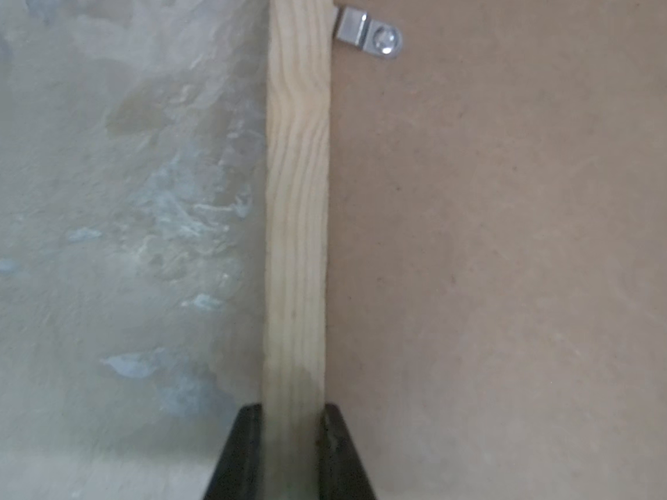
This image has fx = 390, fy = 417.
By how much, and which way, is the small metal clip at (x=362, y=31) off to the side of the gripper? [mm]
20 millimetres to the right
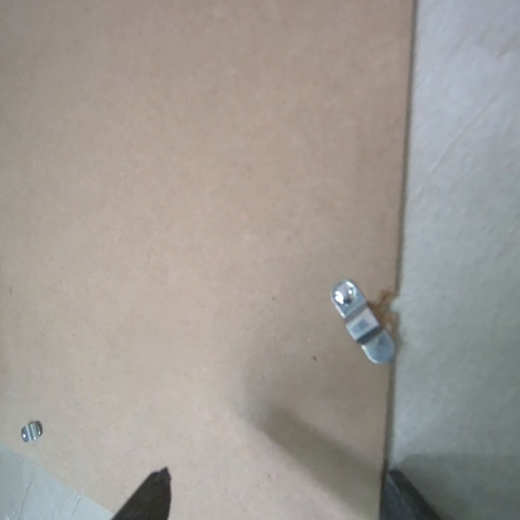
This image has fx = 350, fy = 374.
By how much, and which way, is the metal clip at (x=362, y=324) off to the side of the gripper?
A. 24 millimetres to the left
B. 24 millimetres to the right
B
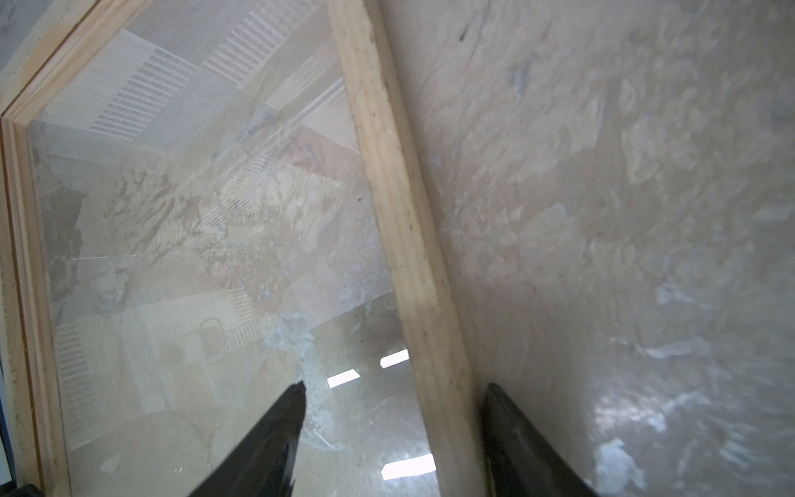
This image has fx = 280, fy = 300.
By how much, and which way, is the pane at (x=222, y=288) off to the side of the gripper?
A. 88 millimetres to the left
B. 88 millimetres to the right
A
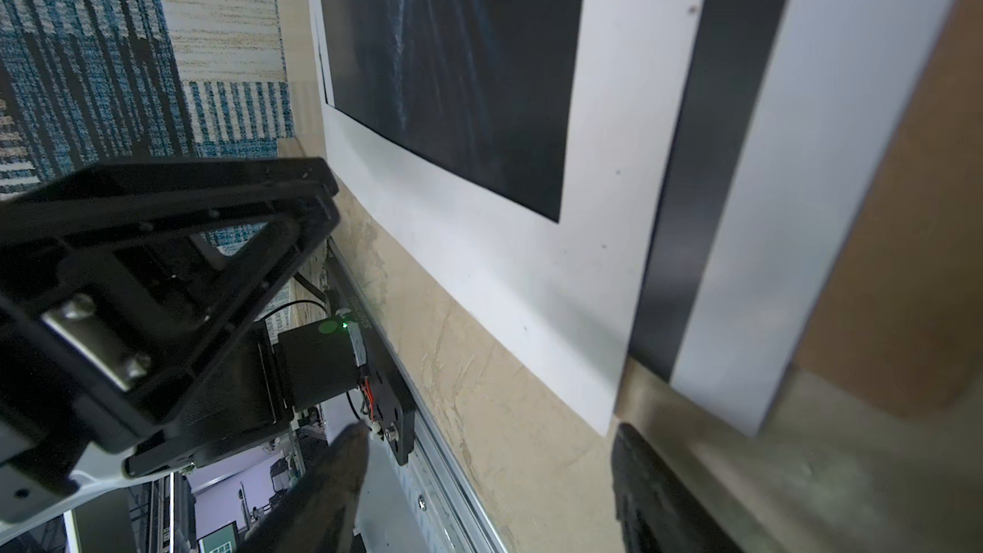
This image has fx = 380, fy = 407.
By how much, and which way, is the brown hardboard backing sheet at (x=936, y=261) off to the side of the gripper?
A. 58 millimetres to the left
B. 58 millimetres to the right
B
